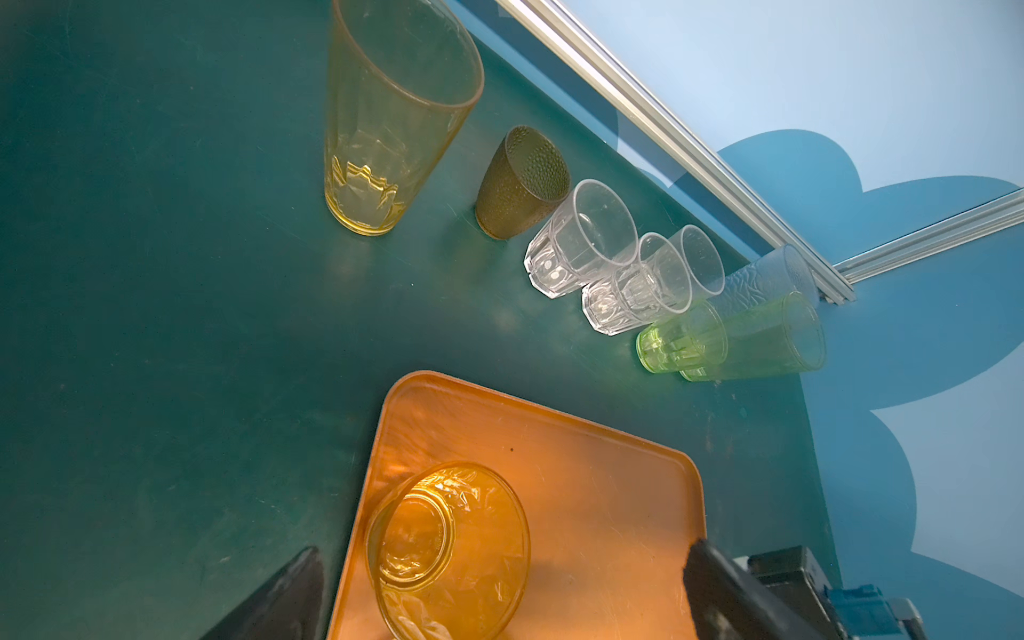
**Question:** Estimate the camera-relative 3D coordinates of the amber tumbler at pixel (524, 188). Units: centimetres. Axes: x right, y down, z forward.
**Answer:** 1.7, -12.9, 30.1

